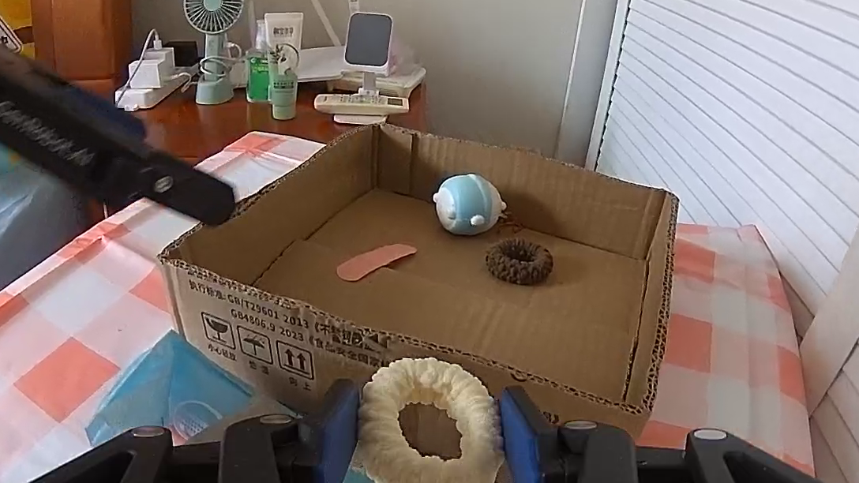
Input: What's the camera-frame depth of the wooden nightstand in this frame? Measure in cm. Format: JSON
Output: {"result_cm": 77.2}
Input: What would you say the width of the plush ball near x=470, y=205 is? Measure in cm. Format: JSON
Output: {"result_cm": 4.8}
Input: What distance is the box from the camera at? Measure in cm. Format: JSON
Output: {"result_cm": 27.0}
